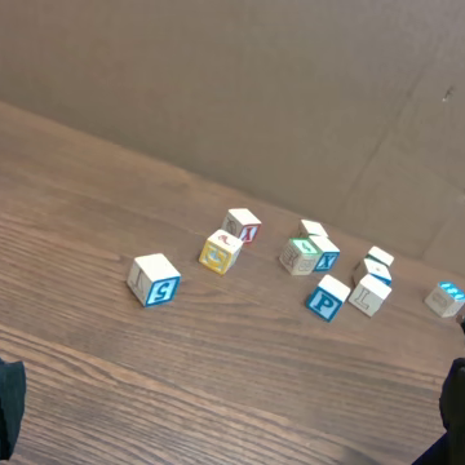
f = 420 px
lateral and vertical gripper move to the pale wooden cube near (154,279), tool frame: left: 5.0 centimeters / down: 11.1 centimeters
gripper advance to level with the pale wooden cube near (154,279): 21.8 centimeters
